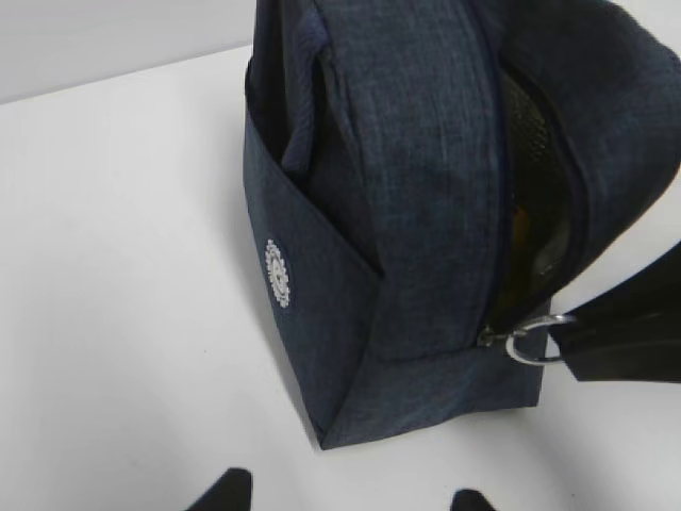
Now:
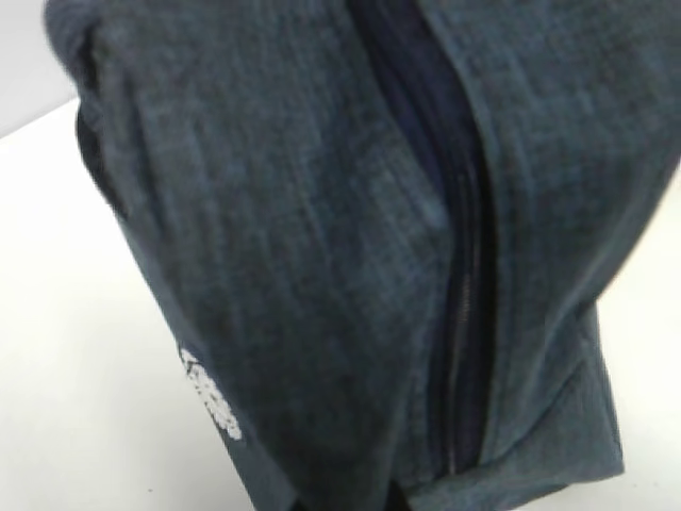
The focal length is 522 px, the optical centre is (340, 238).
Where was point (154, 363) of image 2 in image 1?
[216, 271]
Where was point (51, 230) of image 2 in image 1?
[138, 160]
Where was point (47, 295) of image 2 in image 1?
[133, 206]
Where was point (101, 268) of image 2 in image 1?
[178, 197]
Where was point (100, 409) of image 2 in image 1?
[171, 293]
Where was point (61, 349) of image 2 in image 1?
[142, 246]
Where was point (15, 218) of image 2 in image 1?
[108, 144]
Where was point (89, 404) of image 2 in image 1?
[163, 287]
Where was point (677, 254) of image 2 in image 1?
[607, 282]
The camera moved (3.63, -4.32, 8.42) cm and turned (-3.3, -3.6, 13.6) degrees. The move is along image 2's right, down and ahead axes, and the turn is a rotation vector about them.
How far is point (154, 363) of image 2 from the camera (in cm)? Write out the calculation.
Same point in image 1: (216, 271)
Lens distortion: small
With the camera's turn undone = (216, 271) rotated by (3.3, 3.6, -13.6) degrees = (258, 265)
Shift in x = 258 - 154 = 104 px
Pixels from centre = 258 - 340 = -82 px
Depth = (focal length · move right - pixels from centre · move ahead) / shift = (522 · 3.63 - (-82) · 8.42) / 104 = (1894.86 - (-690.44)) / 104 = 2585.3 / 104 = 24.9 cm
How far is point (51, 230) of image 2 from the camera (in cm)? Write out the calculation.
Same point in image 1: (138, 160)
Lens distortion: small
With the camera's turn undone = (138, 160) rotated by (3.3, 3.6, -13.6) degrees = (157, 177)
Shift in x = 157 - 51 = 106 px
Pixels from centre = 157 - 340 = -183 px
Depth = (focal length · move right - pixels from centre · move ahead) / shift = (522 · 3.63 - (-183) · 8.42) / 106 = (1894.86 - (-1540.86)) / 106 = 3435.72 / 106 = 32.4 cm
